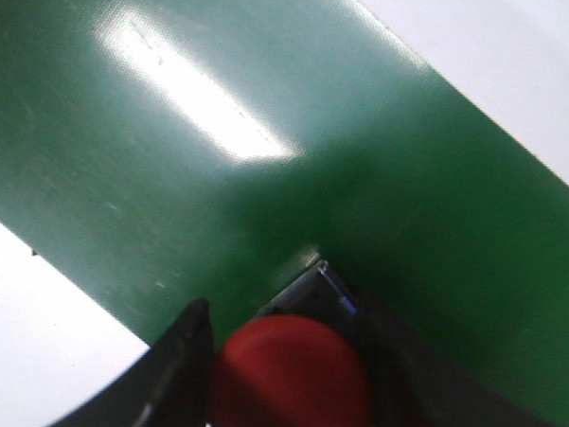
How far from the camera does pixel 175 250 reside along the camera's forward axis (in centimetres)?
17.4

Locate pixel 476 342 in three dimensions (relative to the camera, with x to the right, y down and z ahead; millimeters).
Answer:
(71, 48, 176)

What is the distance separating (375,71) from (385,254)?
0.07m

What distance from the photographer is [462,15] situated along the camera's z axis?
23.6 cm

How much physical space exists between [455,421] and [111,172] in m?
0.15

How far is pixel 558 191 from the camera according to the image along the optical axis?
0.560 ft

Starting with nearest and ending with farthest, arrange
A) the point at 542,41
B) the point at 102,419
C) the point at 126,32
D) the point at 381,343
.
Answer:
the point at 102,419, the point at 381,343, the point at 126,32, the point at 542,41

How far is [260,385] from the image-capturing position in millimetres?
97

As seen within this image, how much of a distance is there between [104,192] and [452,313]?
0.448 feet

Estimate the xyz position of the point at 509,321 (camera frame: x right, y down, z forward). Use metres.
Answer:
(0.083, 0.040, 0.175)

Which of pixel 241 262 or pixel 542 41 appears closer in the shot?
pixel 241 262

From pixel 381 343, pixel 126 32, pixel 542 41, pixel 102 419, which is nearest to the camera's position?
pixel 102 419

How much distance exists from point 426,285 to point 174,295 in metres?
0.09

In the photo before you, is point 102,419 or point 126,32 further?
point 126,32

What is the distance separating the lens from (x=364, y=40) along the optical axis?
16.7 cm

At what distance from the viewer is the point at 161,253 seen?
6.85 inches

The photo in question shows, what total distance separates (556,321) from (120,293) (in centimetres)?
16.2

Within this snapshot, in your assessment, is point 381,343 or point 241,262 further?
point 241,262

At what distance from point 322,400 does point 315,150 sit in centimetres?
9.6

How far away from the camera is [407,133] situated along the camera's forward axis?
0.17m

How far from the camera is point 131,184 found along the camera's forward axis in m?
0.17

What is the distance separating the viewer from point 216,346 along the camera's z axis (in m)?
0.17

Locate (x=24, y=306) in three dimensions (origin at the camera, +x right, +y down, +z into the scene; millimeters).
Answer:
(-139, 49, 250)
